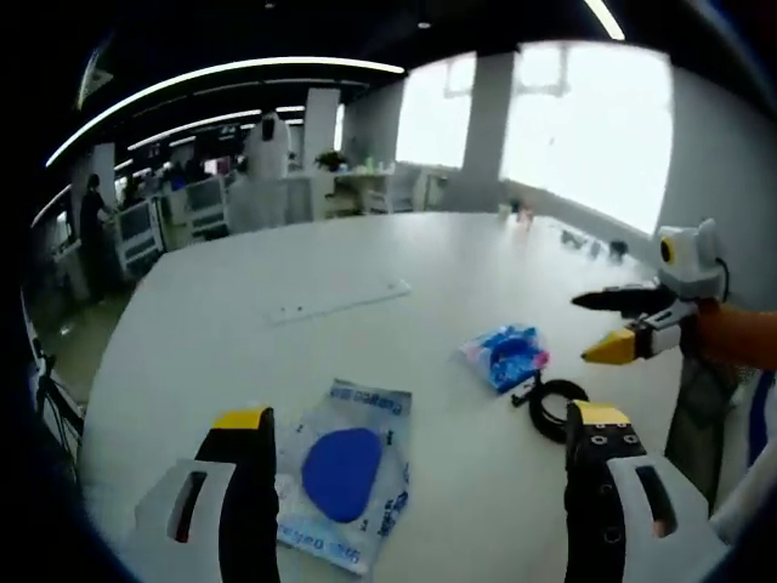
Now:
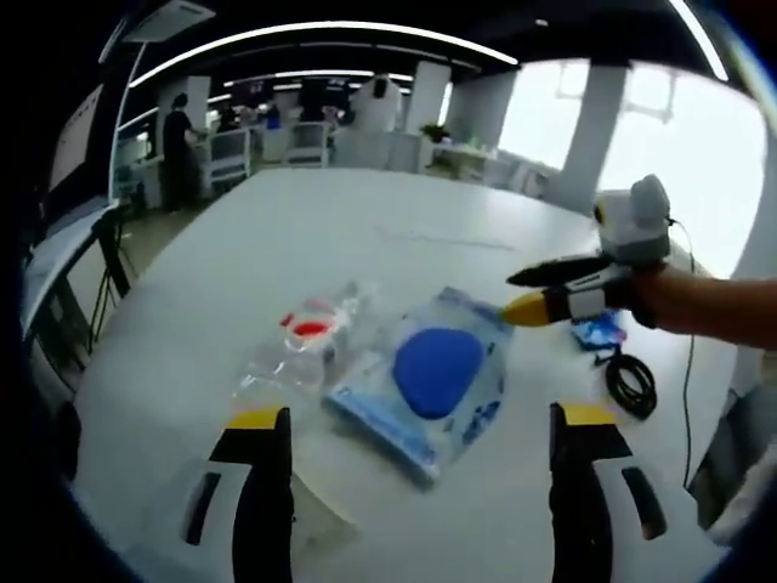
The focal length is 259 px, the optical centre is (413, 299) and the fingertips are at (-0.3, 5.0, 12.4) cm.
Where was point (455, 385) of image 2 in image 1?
[361, 485]
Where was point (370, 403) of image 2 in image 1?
[292, 524]
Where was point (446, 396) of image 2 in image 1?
[355, 498]
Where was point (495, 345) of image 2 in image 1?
[394, 433]
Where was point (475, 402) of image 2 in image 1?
[384, 498]
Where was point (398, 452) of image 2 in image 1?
[325, 560]
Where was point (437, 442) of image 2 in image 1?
[358, 542]
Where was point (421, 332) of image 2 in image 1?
[320, 440]
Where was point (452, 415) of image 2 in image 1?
[364, 516]
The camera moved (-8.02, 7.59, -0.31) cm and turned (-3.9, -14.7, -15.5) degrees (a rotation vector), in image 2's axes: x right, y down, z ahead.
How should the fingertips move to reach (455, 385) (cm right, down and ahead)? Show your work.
Same point in image 1: (361, 485)
Lens distortion: too large to triangulate
Estimated depth ≈ 22.4 cm
Right of the camera ≈ 3.8 cm
Down from the camera ≈ 7.8 cm
Offset = (right, down, depth) - fingertips = (3.8, 7.8, 22.4) - (-0.3, 5.0, 12.4) = (4.1, 2.8, 10.0) cm
Between the fingers? no
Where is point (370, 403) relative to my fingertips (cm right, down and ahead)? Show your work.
Same point in image 1: (292, 524)
Lens distortion: too large to triangulate
Estimated depth ≈ 18.9 cm
Right of the camera ≈ -3.3 cm
Down from the camera ≈ 8.1 cm
Offset = (right, down, depth) - fingertips = (-3.3, 8.1, 18.9) - (-0.3, 5.0, 12.4) = (-3.0, 3.1, 6.5) cm
Between the fingers? no
